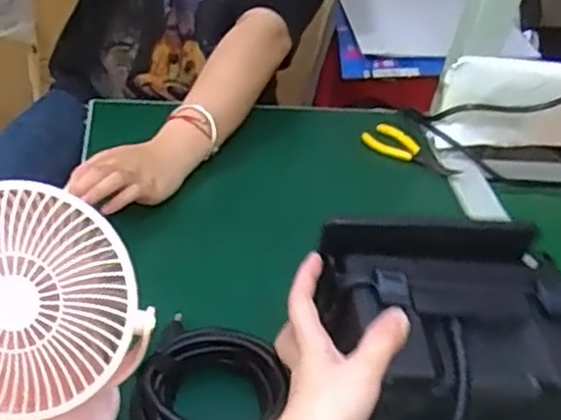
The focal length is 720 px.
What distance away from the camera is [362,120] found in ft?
2.86

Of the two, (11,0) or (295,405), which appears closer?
(295,405)

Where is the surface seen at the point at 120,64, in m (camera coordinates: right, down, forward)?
(-0.233, -0.210, 1.031)

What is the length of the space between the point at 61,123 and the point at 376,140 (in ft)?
1.70

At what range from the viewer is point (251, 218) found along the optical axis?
762 millimetres

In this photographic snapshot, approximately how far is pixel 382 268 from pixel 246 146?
34.2cm

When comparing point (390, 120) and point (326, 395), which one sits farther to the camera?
point (390, 120)

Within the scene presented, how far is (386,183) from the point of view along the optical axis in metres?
0.81

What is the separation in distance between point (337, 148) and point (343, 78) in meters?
0.73

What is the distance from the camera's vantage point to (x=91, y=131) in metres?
0.86

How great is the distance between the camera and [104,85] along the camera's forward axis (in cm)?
106.0

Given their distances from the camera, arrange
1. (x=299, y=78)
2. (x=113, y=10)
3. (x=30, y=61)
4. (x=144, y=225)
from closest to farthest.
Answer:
(x=144, y=225)
(x=113, y=10)
(x=299, y=78)
(x=30, y=61)

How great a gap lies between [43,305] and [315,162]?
1.453 feet

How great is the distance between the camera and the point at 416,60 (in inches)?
60.22

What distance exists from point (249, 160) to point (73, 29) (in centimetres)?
46.9

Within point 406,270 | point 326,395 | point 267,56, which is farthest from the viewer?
point 267,56

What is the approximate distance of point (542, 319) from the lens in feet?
1.68

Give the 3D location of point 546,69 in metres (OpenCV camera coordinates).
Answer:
(0.279, -0.149, 0.811)

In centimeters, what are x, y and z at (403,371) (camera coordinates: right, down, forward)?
(7.5, 10.2, 46.4)

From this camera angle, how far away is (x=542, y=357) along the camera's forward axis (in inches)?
19.30

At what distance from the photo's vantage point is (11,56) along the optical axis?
151.6 centimetres

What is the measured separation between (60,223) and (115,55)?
25.26 inches
